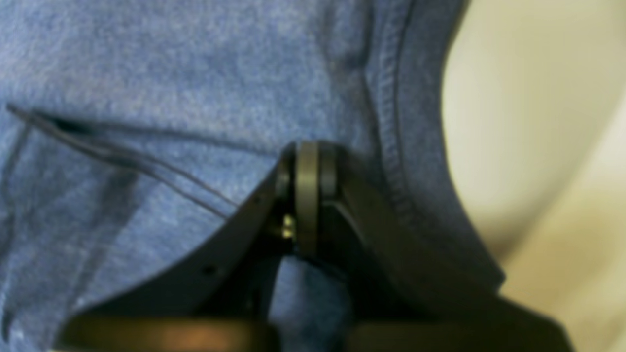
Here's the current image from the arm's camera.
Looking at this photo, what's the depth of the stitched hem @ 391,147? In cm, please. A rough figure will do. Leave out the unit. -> 11
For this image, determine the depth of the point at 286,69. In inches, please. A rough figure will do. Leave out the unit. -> 4
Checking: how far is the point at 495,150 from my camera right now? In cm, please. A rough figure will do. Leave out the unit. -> 12
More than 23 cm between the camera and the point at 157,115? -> Nope.
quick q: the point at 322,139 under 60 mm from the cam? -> Nope.
